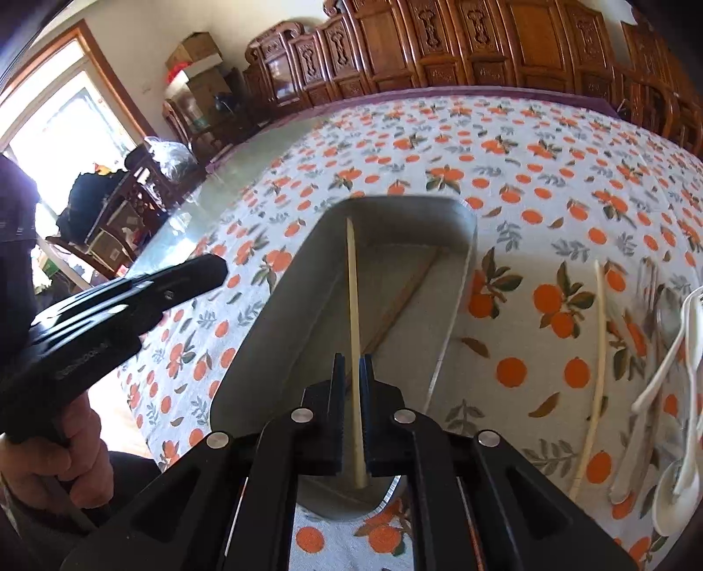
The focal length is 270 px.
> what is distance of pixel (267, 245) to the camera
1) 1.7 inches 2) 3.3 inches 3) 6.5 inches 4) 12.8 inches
4
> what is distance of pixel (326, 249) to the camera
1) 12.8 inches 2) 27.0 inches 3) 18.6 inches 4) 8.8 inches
4
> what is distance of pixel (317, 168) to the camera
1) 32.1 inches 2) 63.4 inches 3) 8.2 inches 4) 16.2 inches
4
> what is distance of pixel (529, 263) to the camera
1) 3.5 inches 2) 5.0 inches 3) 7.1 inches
3
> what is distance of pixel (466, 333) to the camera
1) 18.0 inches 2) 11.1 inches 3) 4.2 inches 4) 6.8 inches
4
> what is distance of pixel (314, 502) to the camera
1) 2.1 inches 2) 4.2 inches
2
